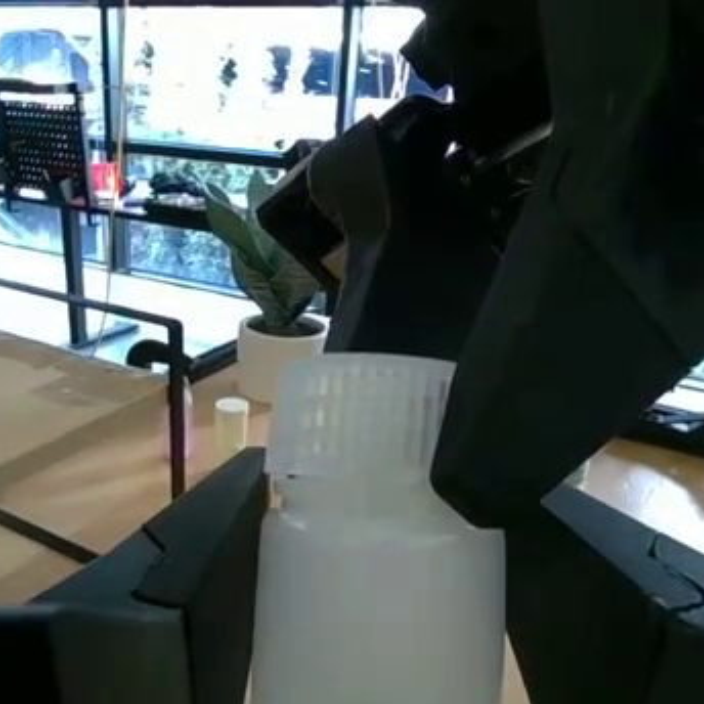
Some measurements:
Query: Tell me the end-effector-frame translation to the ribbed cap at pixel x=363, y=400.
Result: Left by 0.2 inches / up by 0.9 inches / back by 0.6 inches
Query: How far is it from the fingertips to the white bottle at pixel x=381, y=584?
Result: About 1.2 inches
